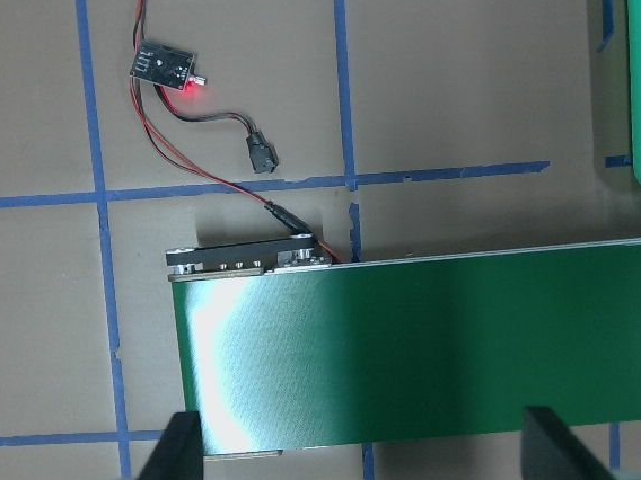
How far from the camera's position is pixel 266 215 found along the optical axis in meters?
0.50

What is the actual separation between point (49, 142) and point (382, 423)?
0.40 m

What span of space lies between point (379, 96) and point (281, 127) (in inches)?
3.78

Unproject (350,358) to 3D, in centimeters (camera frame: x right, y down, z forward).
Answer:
(2.5, 9.9, 43.5)

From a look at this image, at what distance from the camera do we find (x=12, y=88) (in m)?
0.49

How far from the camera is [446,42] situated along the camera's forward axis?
0.48 meters

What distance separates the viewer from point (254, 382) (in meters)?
0.44

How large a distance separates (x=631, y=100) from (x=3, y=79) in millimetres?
576

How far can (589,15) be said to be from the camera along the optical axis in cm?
47.6

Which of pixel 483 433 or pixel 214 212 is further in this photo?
pixel 214 212

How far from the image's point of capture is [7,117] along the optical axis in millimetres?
493

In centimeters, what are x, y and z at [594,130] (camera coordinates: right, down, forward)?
(25.3, -10.2, 48.5)

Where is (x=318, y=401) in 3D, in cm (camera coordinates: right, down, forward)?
(-0.1, 13.5, 43.8)

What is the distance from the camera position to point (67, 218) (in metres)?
0.50

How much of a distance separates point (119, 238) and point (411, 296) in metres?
0.28

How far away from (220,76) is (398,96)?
6.58 inches

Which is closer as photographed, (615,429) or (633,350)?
(633,350)

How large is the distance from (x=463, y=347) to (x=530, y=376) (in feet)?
0.20

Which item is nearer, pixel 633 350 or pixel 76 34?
pixel 633 350

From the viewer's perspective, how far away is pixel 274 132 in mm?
490

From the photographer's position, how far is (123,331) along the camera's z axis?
51.0cm
